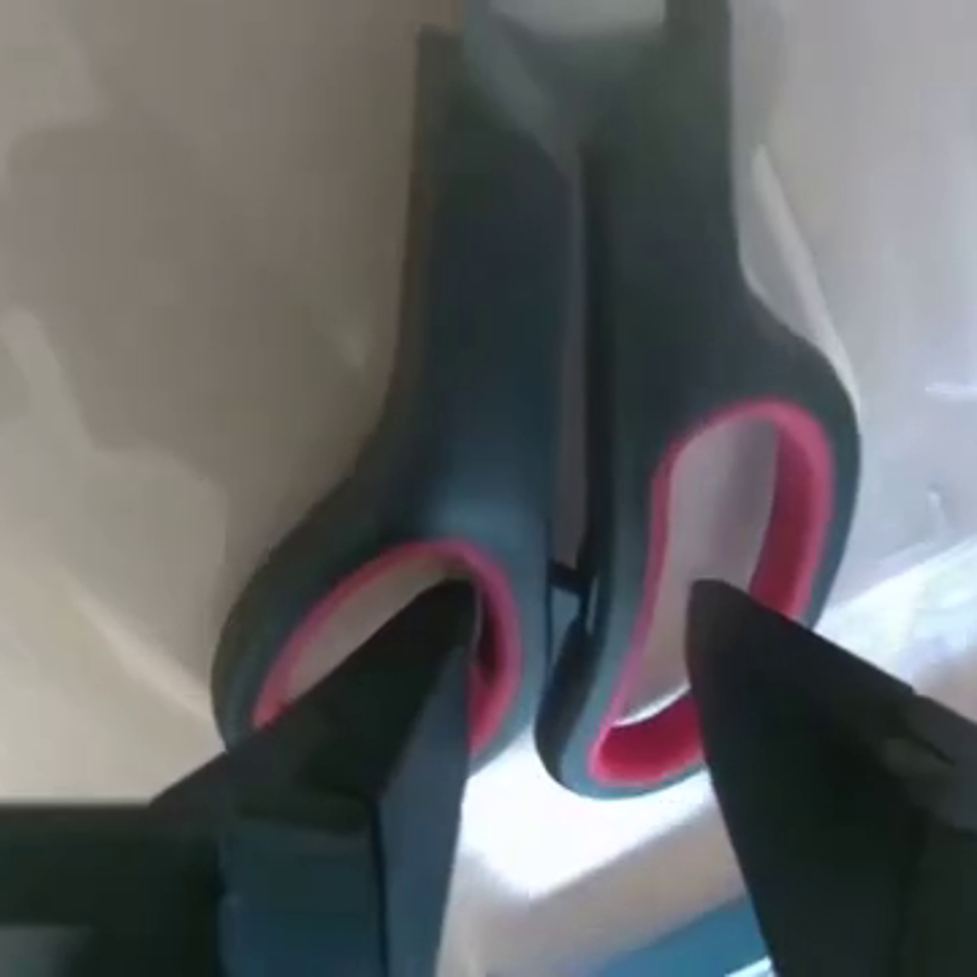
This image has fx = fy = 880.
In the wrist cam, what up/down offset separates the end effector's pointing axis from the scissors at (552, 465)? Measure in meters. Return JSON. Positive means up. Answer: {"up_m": 0.023}
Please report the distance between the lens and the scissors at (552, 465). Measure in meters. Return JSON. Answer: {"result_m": 0.100}
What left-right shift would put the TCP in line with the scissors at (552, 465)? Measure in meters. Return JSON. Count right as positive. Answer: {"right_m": -0.003}
